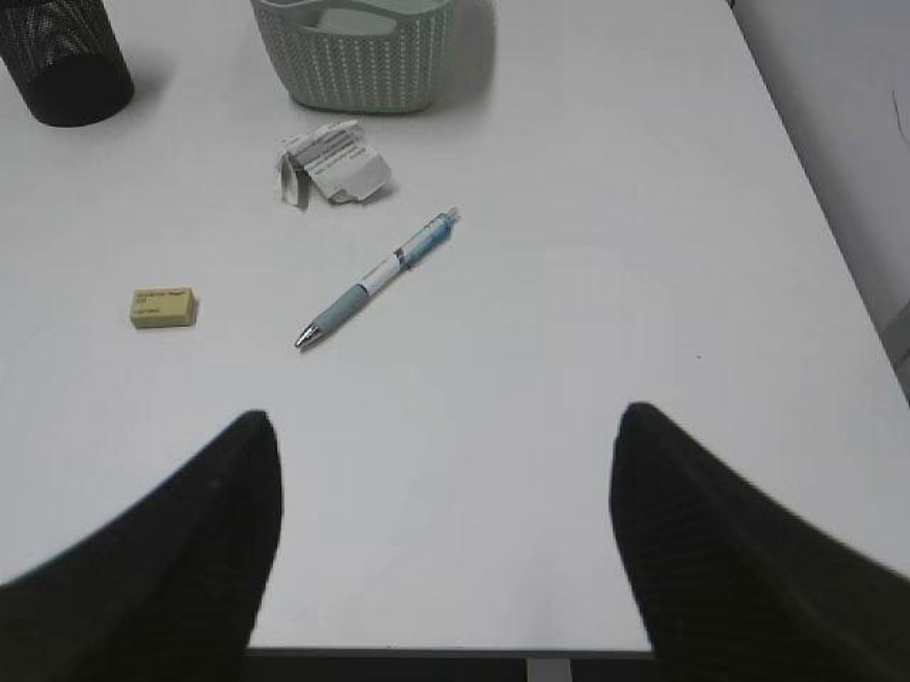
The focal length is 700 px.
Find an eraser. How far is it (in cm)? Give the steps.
Position in the image: (157, 309)
Edges: (162, 289), (164, 326)
Span in pixels = sqrt((164 - 162)^2 + (326 - 289)^2) = 37 px
Actual span: about 2.2 cm
Depth = focal length * actual span / span in pixels = 700 * 2.2 / 37 = 41.6 cm
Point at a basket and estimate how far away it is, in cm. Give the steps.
Position in the image: (346, 56)
Edges: (270, 56), (450, 56)
Span in pixels = 450 - 270 = 180 px
Actual span: about 12.7 cm
Depth = focal length * actual span / span in pixels = 700 * 12.7 / 180 = 49.4 cm
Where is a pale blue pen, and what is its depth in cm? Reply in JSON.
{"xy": [437, 230], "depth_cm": 45.0}
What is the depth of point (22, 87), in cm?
49.7
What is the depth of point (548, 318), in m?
0.418
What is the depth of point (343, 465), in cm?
35.6
